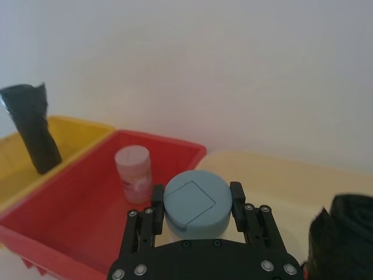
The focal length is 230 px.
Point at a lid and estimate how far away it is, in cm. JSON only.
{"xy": [195, 204], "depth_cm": 15.7}
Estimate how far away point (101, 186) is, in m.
0.39
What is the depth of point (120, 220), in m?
0.34
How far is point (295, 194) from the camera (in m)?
0.34
